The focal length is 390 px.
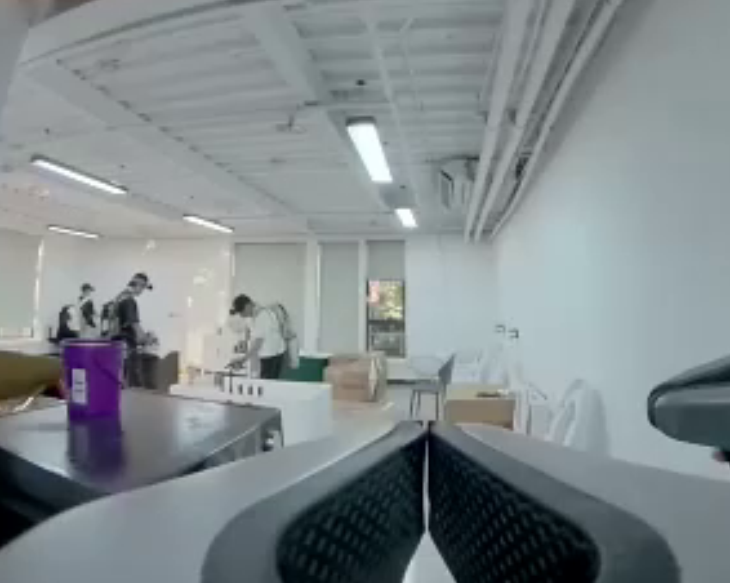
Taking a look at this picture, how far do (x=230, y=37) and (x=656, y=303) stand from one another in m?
2.542

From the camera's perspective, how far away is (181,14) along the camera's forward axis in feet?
4.663

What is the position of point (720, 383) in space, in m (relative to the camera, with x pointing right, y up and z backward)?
(0.183, -0.056, -0.155)

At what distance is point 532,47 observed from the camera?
1.526m

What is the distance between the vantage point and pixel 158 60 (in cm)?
211.9

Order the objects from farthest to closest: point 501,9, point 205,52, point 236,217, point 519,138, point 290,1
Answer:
point 236,217 > point 519,138 > point 205,52 > point 501,9 > point 290,1

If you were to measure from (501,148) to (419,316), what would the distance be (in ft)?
8.228

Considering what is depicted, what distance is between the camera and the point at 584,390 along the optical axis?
6.150ft

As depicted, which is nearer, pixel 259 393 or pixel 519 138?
pixel 519 138

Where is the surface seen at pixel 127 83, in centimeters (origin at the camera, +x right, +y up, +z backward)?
(-176.1, 141.7, -236.9)

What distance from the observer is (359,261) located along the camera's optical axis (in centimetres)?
491.5

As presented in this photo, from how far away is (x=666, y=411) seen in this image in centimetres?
16.2

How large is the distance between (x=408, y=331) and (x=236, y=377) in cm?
208.1

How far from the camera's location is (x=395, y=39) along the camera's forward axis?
190.7cm

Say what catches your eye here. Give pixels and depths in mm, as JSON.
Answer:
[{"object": "cup", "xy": [91, 380], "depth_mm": 889}]

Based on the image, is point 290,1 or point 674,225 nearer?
point 674,225

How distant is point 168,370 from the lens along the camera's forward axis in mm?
4679

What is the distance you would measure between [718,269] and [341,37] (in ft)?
7.037
